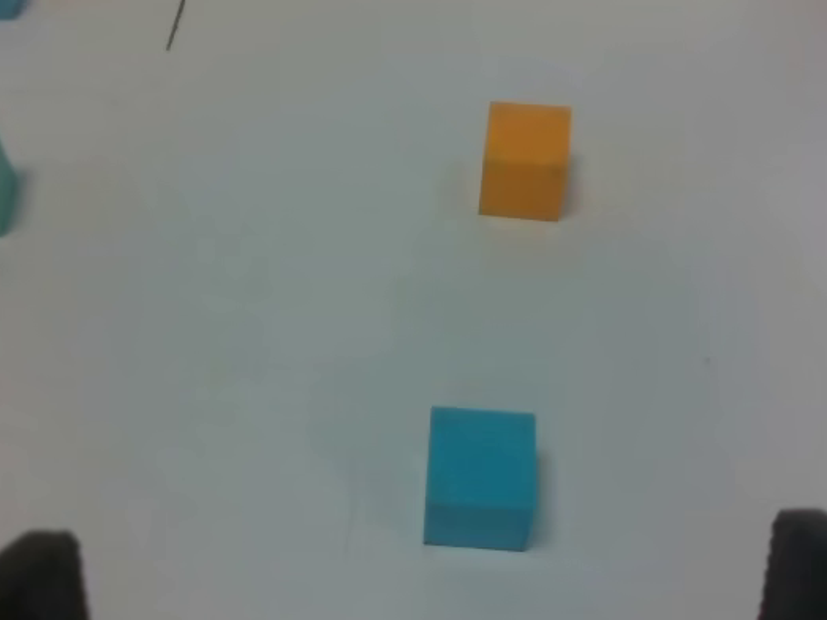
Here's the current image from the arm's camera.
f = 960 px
1. Is the orange cube at column 527, row 160's width under 9.8 cm? Answer yes or no.
yes
2. Of the two, the orange cube at column 527, row 160 and the blue cube at column 479, row 478, which is closest to the camera?
Pretty sure it's the blue cube.
3. Could you work out the distance between the blue cube at column 479, row 478 and the orange cube at column 527, row 160?
Estimated: 17.3 cm.
